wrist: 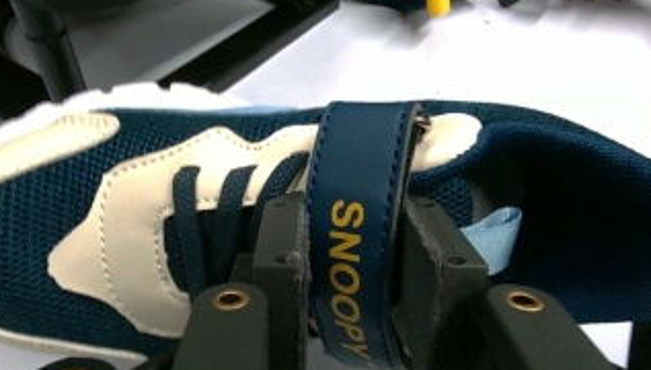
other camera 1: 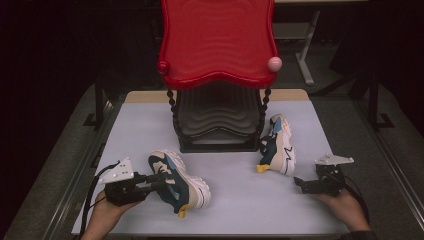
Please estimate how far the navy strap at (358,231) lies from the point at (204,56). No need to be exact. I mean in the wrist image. 243 mm
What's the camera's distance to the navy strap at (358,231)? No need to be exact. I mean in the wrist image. 96 mm
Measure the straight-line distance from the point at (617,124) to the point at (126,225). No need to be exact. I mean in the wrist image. 331 mm
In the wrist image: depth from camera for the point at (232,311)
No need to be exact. 66 mm
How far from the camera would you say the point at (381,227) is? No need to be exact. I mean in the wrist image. 95 mm
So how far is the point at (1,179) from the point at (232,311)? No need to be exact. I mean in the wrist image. 83 mm
